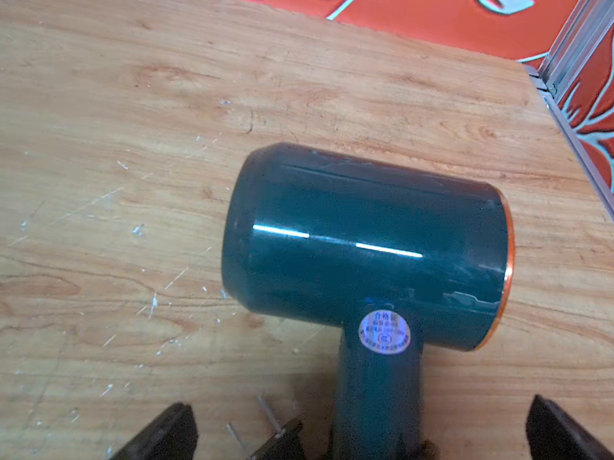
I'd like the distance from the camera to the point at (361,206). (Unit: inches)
~5.4 inches
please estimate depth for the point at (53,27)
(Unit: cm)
~31.0 centimeters
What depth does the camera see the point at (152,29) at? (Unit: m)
~0.327 meters
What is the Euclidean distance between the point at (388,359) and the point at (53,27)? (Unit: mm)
~351 millimeters
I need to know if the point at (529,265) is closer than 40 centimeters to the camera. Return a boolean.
true
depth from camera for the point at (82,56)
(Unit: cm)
~29.2 centimeters
